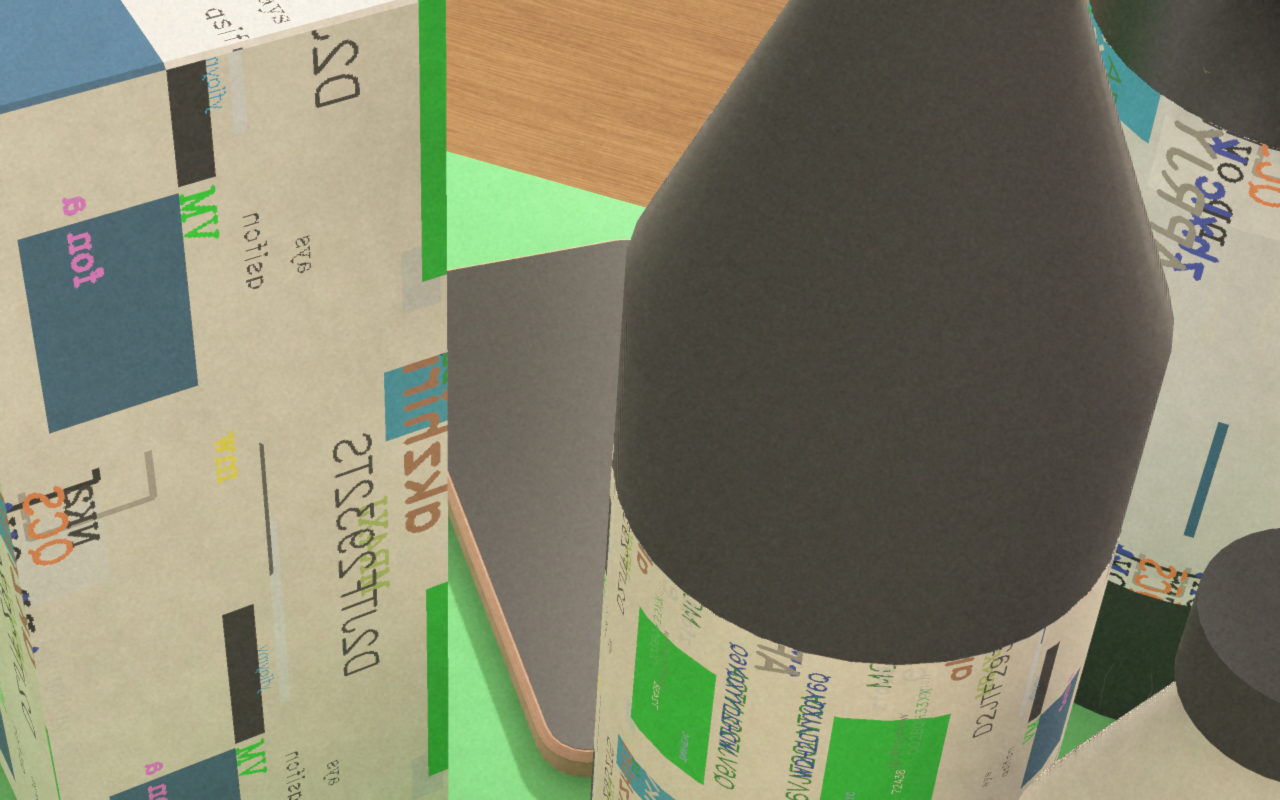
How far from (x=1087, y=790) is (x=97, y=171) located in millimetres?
161

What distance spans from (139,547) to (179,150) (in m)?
0.08

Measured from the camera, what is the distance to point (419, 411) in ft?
1.34

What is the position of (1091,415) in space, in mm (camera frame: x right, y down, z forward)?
(58, 2, 311)

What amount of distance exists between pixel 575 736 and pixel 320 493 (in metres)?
0.11

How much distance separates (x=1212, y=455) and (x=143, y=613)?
0.20 m

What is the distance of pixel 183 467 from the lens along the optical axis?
1.272 ft

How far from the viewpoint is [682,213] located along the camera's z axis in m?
0.32

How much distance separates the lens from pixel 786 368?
305 mm

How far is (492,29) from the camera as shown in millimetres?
2034

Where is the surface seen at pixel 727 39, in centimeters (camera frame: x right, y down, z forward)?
(7.4, -30.5, 204.2)

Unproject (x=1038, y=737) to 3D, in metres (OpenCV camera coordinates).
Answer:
(0.060, 0.051, 0.361)

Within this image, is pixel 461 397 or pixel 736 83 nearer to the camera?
pixel 736 83

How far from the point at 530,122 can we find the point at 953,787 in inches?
63.82

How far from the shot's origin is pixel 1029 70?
0.29 meters

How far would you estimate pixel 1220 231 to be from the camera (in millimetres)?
427

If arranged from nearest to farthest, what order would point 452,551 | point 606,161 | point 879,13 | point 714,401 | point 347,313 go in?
point 879,13, point 714,401, point 347,313, point 452,551, point 606,161

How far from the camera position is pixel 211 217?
0.36 metres

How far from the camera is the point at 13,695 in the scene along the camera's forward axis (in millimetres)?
439

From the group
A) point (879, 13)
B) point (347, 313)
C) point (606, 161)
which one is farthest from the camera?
point (606, 161)

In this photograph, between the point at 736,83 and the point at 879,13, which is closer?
the point at 879,13

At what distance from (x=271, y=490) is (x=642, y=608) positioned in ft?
0.27
